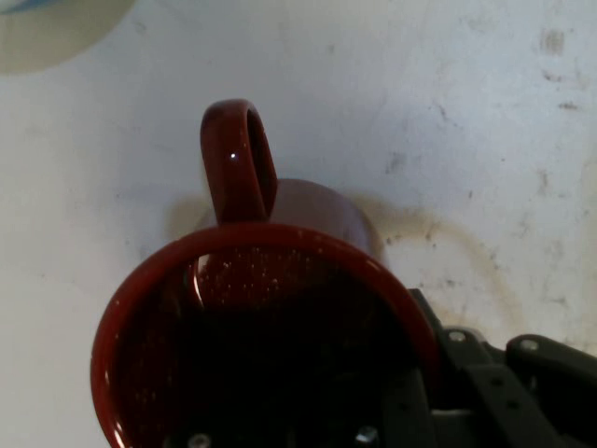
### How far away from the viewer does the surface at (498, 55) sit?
232 millimeters.

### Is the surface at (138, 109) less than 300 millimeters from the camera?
Yep.

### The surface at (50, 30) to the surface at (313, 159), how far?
128 millimeters.

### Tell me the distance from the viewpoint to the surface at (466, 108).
236 millimeters.

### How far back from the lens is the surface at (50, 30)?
249 millimeters.

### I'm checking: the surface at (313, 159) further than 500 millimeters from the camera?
Nope.

